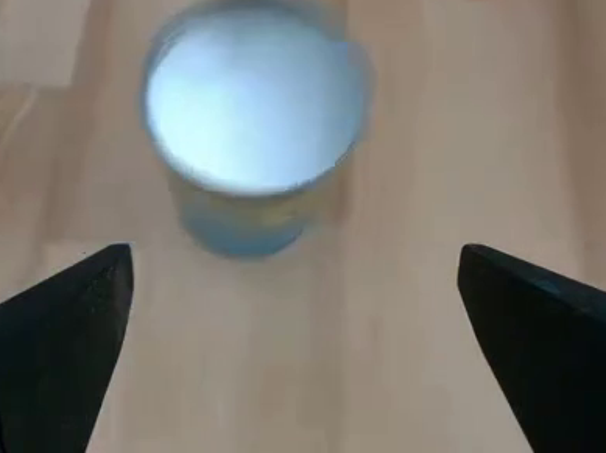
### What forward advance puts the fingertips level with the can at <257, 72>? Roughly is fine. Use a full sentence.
The forward offset of the can at <257, 72> from the gripper's fingertips along the gripper's axis is 6 cm.

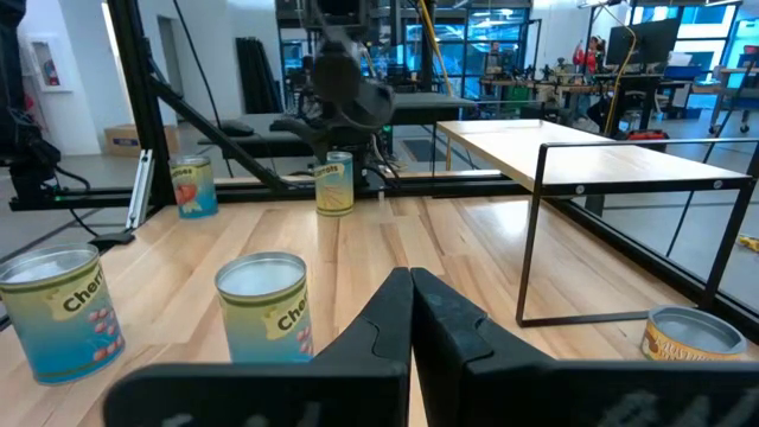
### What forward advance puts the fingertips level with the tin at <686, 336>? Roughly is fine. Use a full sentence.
The forward offset of the tin at <686, 336> from the gripper's fingertips along the gripper's axis is 17 cm.

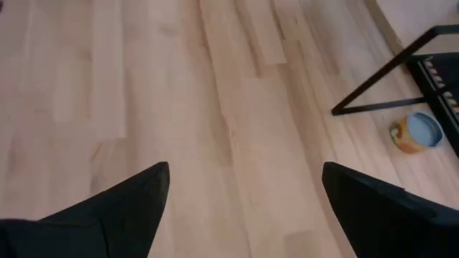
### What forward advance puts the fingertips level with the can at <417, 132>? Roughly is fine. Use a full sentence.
The forward offset of the can at <417, 132> from the gripper's fingertips along the gripper's axis is 25 cm.

